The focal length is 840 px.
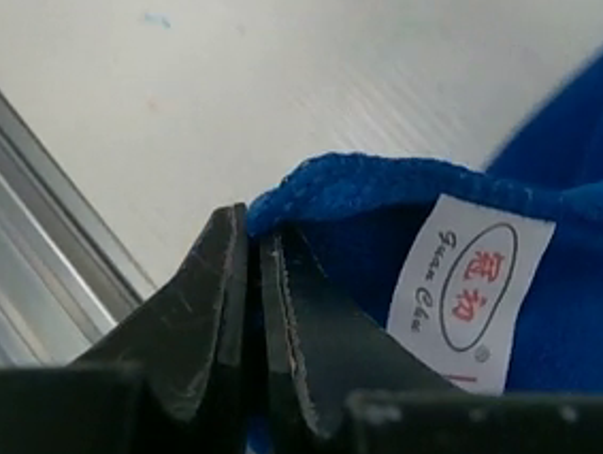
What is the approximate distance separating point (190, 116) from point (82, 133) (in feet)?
0.189

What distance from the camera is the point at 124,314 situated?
1.182 ft

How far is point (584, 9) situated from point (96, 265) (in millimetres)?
223

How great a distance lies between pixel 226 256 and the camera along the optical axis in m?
0.116

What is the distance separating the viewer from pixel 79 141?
0.366m

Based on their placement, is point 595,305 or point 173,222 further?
point 173,222

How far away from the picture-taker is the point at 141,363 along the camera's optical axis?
81mm

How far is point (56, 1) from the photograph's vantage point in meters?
0.366

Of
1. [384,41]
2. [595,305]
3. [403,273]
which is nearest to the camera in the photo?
[403,273]

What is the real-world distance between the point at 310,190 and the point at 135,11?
0.802ft

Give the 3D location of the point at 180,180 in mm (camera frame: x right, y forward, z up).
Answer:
(-51, 346, 20)

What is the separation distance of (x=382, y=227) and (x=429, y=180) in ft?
0.036

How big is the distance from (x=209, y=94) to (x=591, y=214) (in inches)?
6.90

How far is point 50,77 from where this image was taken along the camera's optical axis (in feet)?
1.218

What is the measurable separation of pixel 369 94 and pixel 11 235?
0.612 ft

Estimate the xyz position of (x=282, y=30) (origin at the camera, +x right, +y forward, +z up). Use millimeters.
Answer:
(-8, 318, 76)

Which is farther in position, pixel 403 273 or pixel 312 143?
pixel 312 143

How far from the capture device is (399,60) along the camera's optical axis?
0.983 ft

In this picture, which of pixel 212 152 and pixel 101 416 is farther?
pixel 212 152

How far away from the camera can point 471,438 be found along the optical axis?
1.33 inches

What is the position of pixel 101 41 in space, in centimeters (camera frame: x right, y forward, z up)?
(-8.8, 35.7, 8.1)

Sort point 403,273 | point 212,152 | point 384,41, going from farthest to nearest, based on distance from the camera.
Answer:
point 212,152
point 384,41
point 403,273

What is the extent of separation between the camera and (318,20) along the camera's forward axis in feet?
1.022
